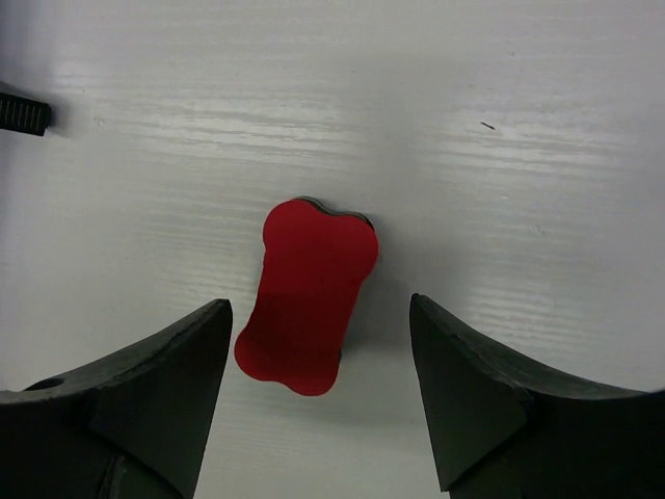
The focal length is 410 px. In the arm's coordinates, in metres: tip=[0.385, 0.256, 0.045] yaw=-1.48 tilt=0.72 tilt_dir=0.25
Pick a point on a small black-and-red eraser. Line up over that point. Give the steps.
Small black-and-red eraser: at (322, 252)
Where the gripper would land: (320, 305)
Offset right in the picture ≈ 0.001 m
Offset up in the picture ≈ 0.019 m
Picture right, in the arm's axes = (cos(yaw), sin(yaw)) = (cos(-1.48), sin(-1.48)) = (0.091, -0.996)
Picture up, in the arm's axes = (-sin(yaw), cos(yaw)) = (0.996, 0.091)
Move = offset right × picture right + offset up × picture up = 0.001 × (0.091, -0.996) + 0.019 × (0.996, 0.091) = (0.019, 0.001) m
Target = tip + move = (0.385, 0.256) + (0.019, 0.001) = (0.404, 0.257) m
Length of the move = √(0.019² + 0.001²) = 0.019 m
Lined up to begin with (within 0.02 m)? 0.019 < 0.02, so yes
